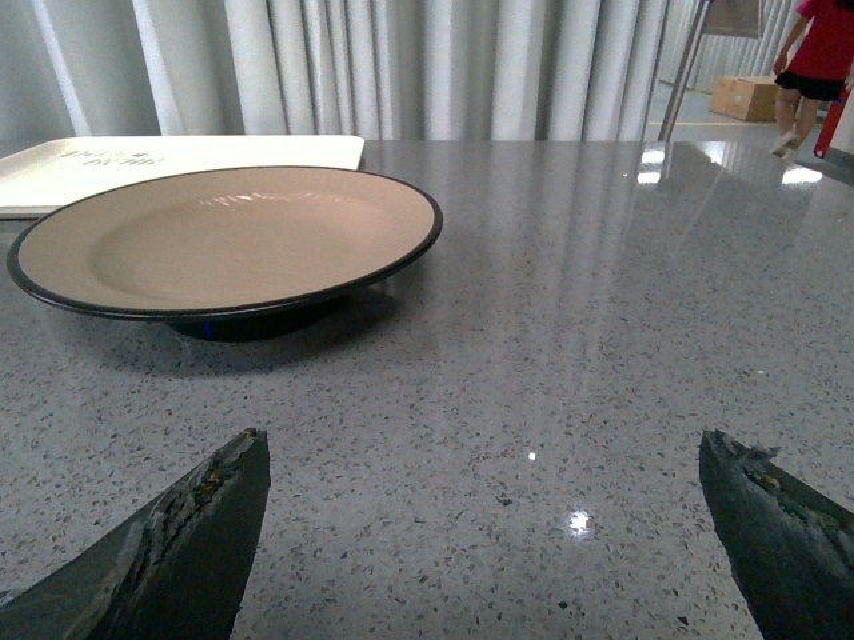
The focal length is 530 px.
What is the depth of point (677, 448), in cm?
20.9
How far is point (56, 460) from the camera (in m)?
0.202
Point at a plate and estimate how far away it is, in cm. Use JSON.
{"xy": [230, 243], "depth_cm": 34.8}
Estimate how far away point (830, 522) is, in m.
0.073
